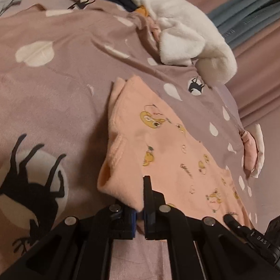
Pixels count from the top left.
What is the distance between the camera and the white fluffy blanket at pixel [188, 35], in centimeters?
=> 35.4 centimeters or so.
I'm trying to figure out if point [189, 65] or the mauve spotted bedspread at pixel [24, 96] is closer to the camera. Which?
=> The mauve spotted bedspread at pixel [24, 96], it seems.
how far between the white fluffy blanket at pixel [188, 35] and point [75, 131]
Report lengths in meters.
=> 0.452 meters or so.
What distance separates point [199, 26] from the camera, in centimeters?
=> Somewhere near 34.1 centimeters.
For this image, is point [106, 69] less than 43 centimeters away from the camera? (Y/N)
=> Y
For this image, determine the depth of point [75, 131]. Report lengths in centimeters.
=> I'd say 13.5 centimeters.
